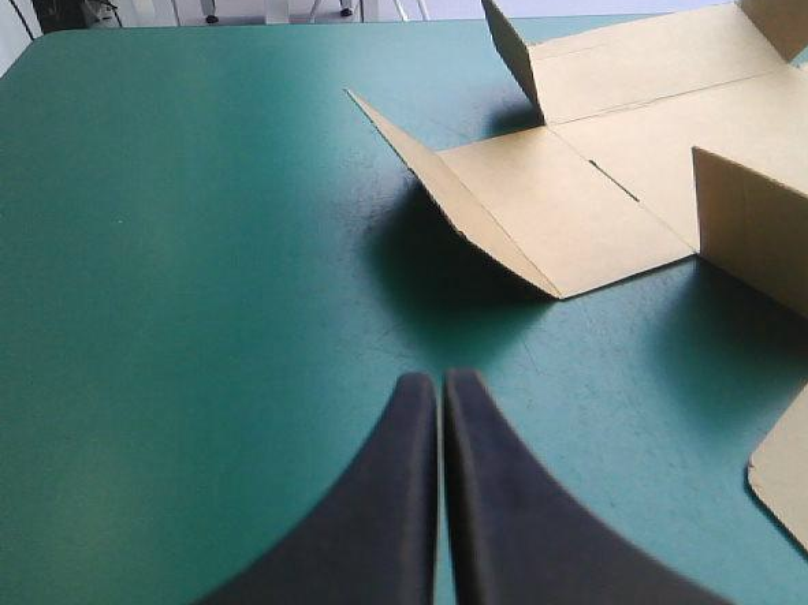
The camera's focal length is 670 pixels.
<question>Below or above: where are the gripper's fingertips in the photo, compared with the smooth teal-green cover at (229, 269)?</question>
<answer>below</answer>
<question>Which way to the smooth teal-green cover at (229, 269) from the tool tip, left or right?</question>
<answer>left</answer>
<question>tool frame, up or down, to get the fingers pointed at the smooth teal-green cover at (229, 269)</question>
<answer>down</answer>
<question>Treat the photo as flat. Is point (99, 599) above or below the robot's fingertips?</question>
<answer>below</answer>
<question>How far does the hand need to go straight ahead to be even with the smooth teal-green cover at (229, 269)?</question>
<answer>28.8 centimetres</answer>
